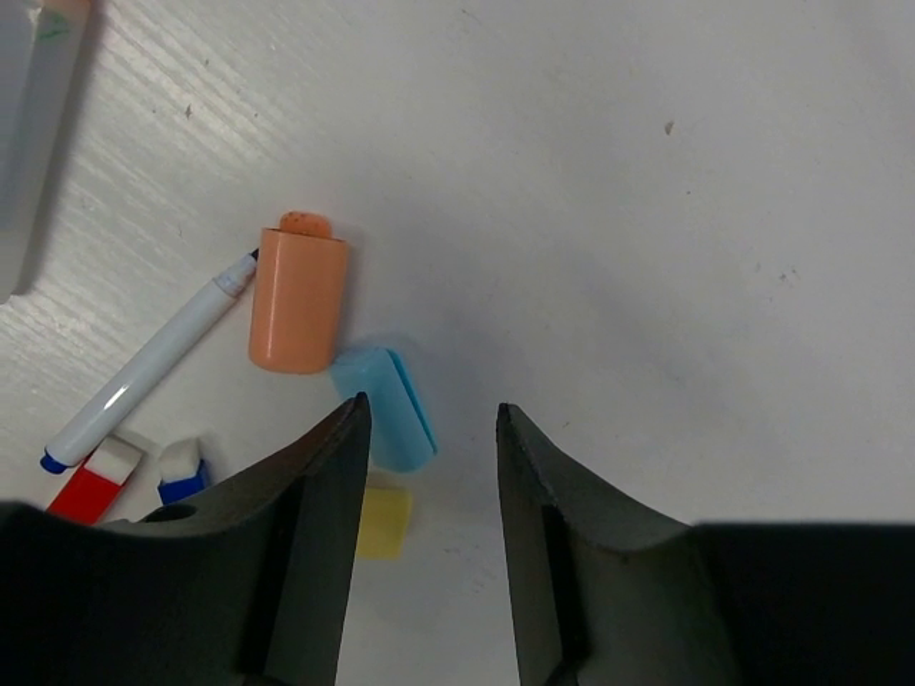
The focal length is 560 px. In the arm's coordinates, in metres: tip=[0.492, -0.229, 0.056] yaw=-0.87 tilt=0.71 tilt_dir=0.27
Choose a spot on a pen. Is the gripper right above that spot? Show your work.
Pen: pixel (147, 368)
Spot straight below the gripper: (410, 387)
Error right in the image ≈ -0.074 m
Error up in the image ≈ 0.007 m
Image right, in the arm's axes = (cos(yaw), sin(yaw)) = (cos(-0.87), sin(-0.87)) = (0.645, -0.764)
Image up, in the arm's axes = (-sin(yaw), cos(yaw)) = (0.764, 0.645)
Move = error right * image right + error up * image up = -0.074 * (0.645, -0.764) + 0.007 * (0.764, 0.645) = (-0.042, 0.061) m
Goal = tip + move = (0.492, -0.229) + (-0.042, 0.061) = (0.450, -0.168) m
Distance to move = sqrt((-0.042)^2 + 0.061^2) = 0.074 m
Lined up (within 0.02 m)? 0.074 >= 0.02, so no
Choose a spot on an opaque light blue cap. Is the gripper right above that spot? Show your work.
Opaque light blue cap: pixel (405, 443)
Spot straight below the gripper: (410, 387)
Error right in the image ≈ -0.003 m
Error up in the image ≈ -0.017 m
Image right, in the arm's axes = (cos(yaw), sin(yaw)) = (cos(-0.87), sin(-0.87)) = (0.645, -0.764)
Image up, in the arm's axes = (-sin(yaw), cos(yaw)) = (0.764, 0.645)
Move = error right * image right + error up * image up = -0.003 * (0.645, -0.764) + (-0.017) * (0.764, 0.645) = (-0.015, -0.009) m
Goal = tip + move = (0.492, -0.229) + (-0.015, -0.009) = (0.477, -0.238) m
Distance to move = sqrt((-0.015)^2 + (-0.009)^2) = 0.017 m
Lined up (within 0.02 m)? 0.017 < 0.02, so yes
